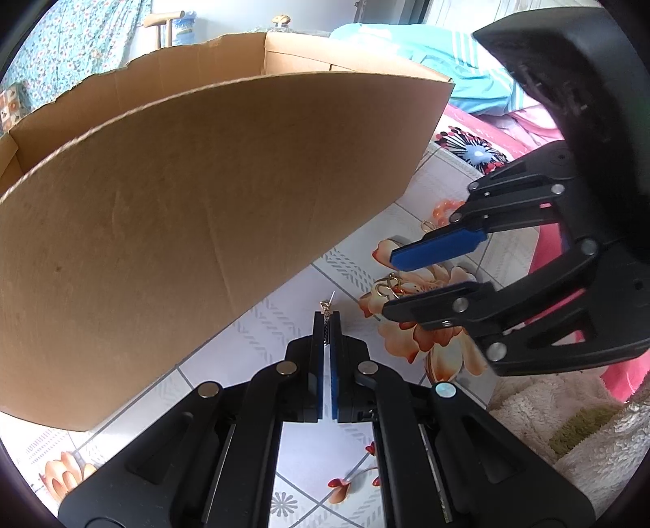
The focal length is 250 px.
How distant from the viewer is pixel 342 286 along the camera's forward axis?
0.148 m

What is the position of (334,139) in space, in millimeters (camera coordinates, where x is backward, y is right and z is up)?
(-77, 3, 40)

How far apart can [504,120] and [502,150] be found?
384mm

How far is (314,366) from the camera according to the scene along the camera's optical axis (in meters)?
0.080

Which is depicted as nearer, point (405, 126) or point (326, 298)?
point (405, 126)

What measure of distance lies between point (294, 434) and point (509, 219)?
0.152m

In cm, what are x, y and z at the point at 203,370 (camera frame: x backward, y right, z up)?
(-10.4, -6.1, -5.5)

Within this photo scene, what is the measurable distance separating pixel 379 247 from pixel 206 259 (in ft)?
0.412

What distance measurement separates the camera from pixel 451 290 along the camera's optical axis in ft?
0.331

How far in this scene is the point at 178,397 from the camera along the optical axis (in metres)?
0.092

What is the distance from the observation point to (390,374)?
0.073 metres

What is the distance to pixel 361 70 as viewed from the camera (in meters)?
0.162

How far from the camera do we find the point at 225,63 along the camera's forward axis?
0.617 ft

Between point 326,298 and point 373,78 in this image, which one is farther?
point 326,298

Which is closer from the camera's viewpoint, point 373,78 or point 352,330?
point 373,78

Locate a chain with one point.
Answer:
(325, 330)

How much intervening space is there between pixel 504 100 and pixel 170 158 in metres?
0.736

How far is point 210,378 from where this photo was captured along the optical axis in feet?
0.335
